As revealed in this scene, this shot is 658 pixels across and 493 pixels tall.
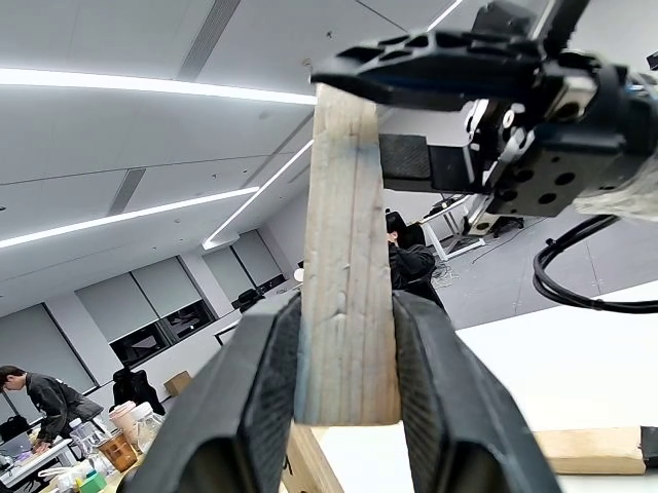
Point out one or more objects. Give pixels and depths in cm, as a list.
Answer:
- leg (343, 204): 10.5 cm

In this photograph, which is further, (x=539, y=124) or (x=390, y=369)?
(x=539, y=124)

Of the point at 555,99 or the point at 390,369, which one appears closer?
the point at 390,369

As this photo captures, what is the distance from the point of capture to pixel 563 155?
144 millimetres

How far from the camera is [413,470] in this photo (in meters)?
0.071

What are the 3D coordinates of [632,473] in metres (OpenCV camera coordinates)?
(0.238, 0.165, 0.243)

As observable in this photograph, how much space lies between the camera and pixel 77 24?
1499 millimetres

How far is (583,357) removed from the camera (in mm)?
406

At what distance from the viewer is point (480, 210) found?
0.565 feet

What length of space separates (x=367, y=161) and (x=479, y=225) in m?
0.096

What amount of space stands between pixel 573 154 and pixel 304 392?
157mm

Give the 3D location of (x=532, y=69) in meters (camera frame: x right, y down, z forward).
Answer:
(0.086, -0.089, 0.138)

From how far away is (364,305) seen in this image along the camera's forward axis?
9.1 cm

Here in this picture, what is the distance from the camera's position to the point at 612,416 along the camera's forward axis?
0.309m

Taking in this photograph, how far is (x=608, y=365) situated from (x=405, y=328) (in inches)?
17.24

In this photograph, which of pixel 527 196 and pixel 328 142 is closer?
pixel 328 142

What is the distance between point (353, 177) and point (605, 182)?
14.0 cm

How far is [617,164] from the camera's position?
0.150 m
